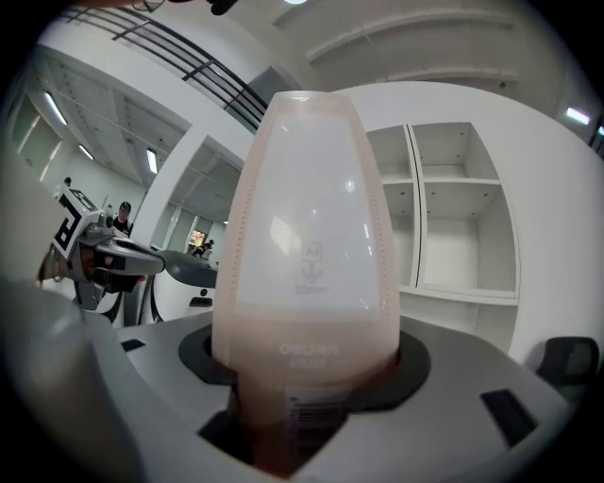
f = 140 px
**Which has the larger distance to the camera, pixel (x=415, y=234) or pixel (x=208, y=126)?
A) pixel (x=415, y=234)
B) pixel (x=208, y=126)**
B

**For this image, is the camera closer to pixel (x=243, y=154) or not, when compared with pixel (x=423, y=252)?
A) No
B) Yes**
A

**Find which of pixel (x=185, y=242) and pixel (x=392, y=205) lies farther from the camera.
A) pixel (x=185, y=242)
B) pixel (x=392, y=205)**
A

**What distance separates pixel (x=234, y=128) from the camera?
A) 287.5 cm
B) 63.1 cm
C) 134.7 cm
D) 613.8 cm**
C

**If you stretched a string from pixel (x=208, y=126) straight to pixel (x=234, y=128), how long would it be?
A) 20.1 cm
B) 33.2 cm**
B

